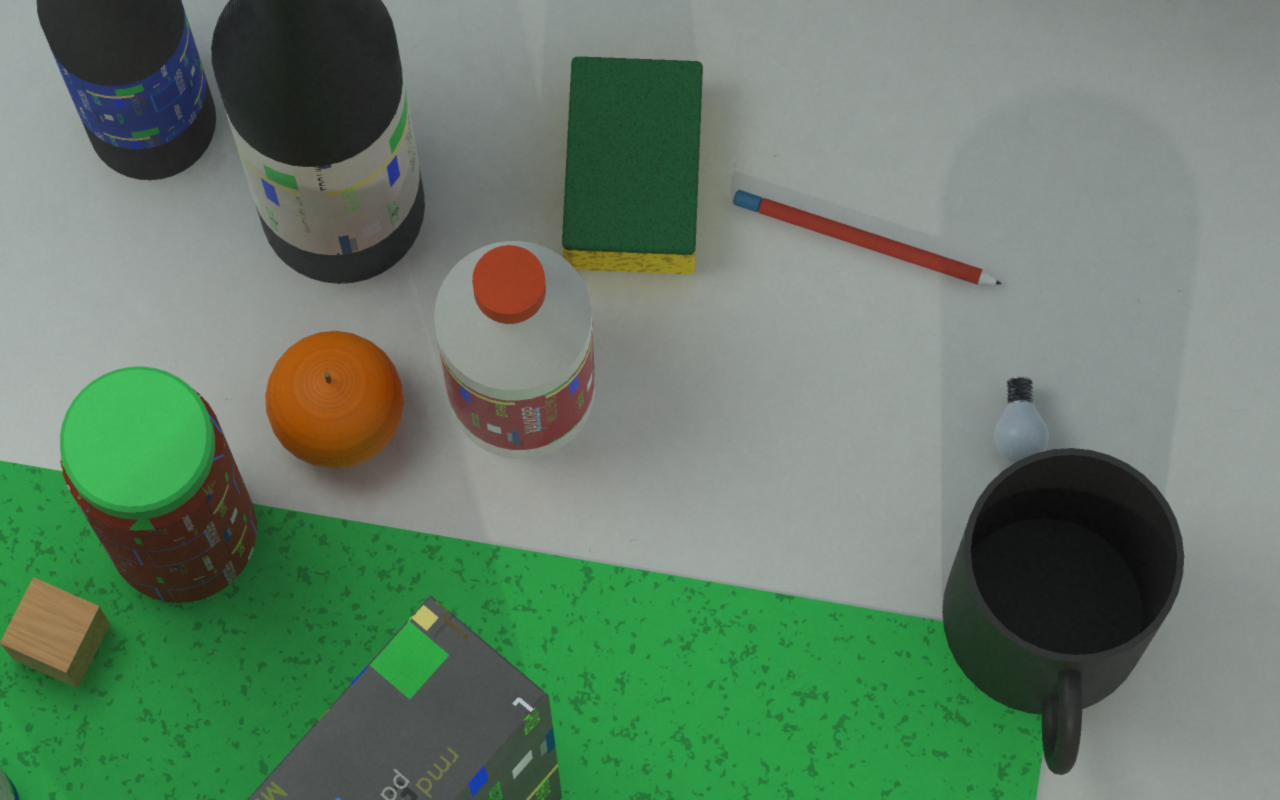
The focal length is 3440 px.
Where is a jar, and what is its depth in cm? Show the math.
Location: (158, 484)
Endpoints: (90, 525), (227, 443)
Size in the image = √((227 - 90)² + (525 - 443)²) = 160 px
True size ≈ 6.5 cm
Distance = focal length · true size / size in the image = 3440 · 6.5 / 160 = 139.8 cm
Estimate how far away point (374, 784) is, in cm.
128.9
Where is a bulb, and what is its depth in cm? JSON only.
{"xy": [1020, 423], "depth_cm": 153.0}
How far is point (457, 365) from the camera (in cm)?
145.1
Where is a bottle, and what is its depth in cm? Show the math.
Location: (516, 348)
Endpoints: (441, 360), (592, 339)
Size in the image = √((592 - 441)² + (360 - 339)²) = 152 px
True size ≈ 6.5 cm
Distance = focal length · true size / size in the image = 3440 · 6.5 / 152 = 147.1 cm
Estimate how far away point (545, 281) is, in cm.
143.5
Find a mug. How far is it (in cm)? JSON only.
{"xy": [1061, 587], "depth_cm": 152.7}
